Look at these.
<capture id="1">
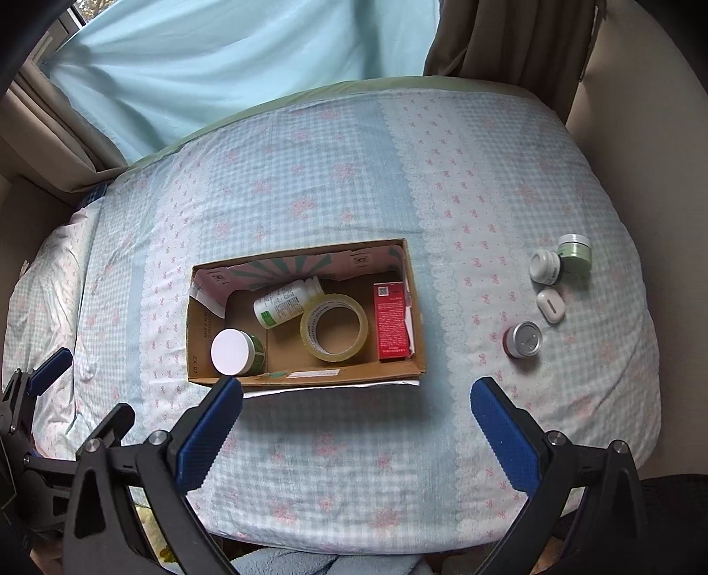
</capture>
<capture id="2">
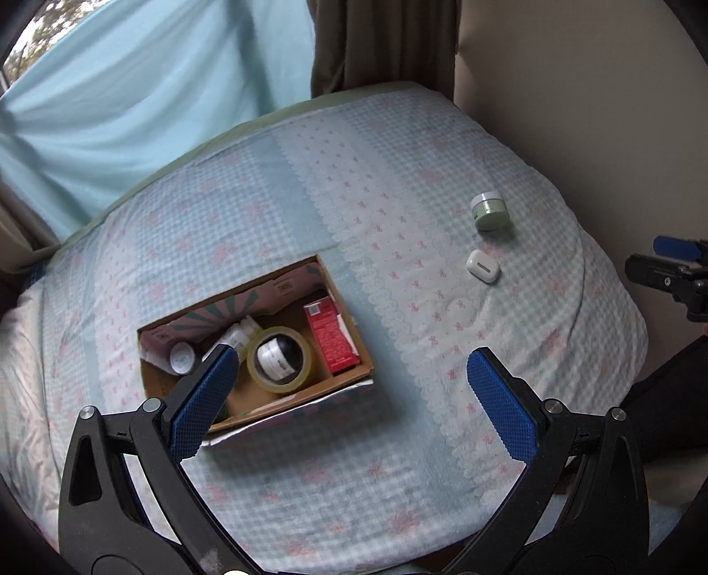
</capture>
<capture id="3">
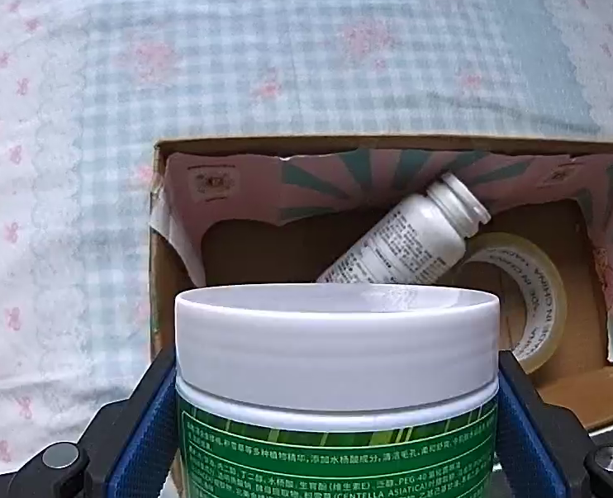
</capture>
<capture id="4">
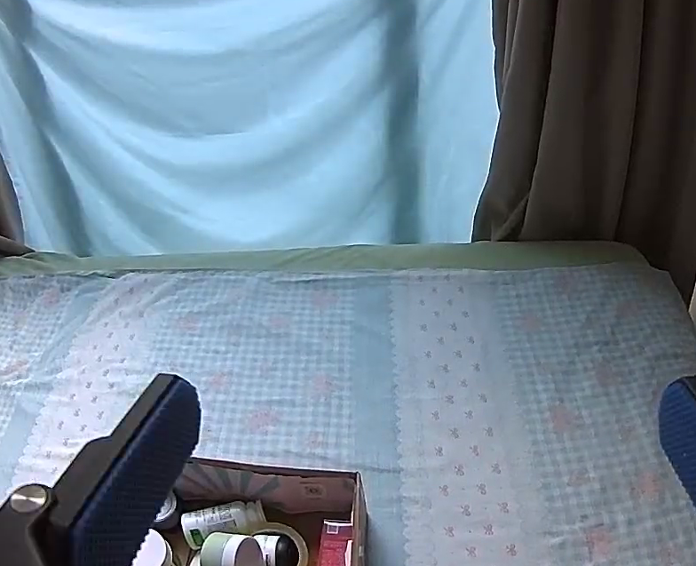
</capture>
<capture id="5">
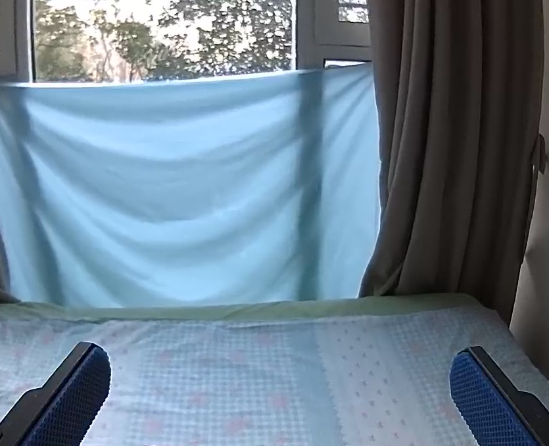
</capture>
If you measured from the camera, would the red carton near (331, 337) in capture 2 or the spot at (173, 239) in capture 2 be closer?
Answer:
the red carton near (331, 337) in capture 2
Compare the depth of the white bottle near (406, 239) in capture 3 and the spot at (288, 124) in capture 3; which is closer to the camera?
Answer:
the white bottle near (406, 239) in capture 3
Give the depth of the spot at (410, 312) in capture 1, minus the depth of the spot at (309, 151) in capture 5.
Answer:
-87.3 centimeters
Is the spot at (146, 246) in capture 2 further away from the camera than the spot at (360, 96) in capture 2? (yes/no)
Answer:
no
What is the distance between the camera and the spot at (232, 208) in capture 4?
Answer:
131.3 centimeters
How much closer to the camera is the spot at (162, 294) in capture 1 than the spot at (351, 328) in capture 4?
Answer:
45.2 centimeters
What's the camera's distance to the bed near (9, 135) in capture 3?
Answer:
33.4 centimeters
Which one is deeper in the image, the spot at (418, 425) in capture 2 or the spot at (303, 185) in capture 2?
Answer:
the spot at (303, 185) in capture 2
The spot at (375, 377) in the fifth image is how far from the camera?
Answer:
83.4 centimeters
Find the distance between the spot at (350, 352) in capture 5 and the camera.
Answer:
91.4 centimeters
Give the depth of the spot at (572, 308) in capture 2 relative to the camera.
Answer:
37.1 centimeters
